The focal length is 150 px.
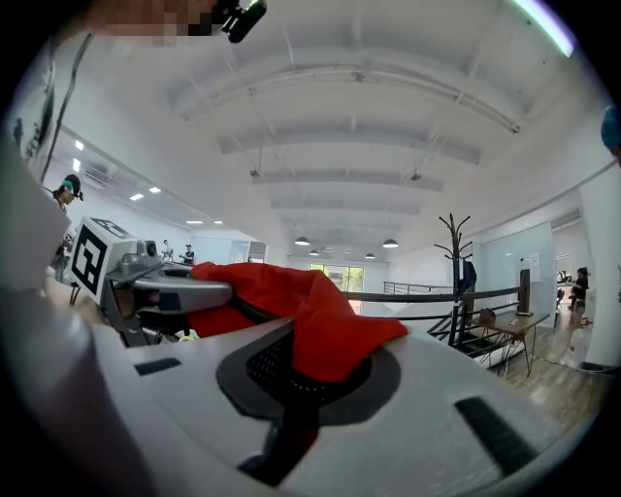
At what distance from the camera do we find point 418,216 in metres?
4.60

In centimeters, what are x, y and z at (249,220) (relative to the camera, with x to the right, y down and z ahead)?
(-209.7, -82.0, 477.8)

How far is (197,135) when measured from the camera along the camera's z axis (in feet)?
6.74

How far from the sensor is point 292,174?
384.2cm

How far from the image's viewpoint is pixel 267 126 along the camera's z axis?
2.26 meters

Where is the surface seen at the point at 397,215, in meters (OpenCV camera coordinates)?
(3.323, -1.144, 5.110)

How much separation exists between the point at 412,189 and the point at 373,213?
1763 mm

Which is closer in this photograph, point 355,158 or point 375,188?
point 355,158

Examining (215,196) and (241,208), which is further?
(241,208)

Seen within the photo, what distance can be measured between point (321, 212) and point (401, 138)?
388.4cm

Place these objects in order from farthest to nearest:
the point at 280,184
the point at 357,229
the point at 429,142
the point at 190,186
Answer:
the point at 357,229
the point at 280,184
the point at 190,186
the point at 429,142

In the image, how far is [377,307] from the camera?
7308 millimetres

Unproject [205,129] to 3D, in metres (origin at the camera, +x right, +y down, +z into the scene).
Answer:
(-2.144, -2.336, 2.117)

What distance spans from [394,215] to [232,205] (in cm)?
561.3

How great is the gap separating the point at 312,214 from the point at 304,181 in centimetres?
212.4

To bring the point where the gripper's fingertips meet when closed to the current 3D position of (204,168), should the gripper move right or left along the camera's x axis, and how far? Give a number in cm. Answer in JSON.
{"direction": "left", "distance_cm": 234.0}

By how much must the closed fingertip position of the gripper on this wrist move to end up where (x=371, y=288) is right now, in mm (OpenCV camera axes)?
(3394, 2433, 7620)

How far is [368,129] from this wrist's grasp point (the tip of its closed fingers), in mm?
3172

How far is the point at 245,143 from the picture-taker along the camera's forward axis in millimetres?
2626

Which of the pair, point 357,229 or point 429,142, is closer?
point 429,142

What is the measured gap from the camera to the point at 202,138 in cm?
218.1

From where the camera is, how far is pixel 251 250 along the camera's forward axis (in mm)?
6545

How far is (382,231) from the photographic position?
6342 mm

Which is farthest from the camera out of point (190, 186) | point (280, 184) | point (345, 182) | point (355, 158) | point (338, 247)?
point (338, 247)

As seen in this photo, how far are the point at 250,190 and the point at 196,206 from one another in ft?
6.15

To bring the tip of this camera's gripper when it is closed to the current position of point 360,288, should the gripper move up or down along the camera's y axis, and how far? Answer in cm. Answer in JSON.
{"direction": "down", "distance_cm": 247.9}

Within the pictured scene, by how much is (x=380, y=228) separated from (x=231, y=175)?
6.00m
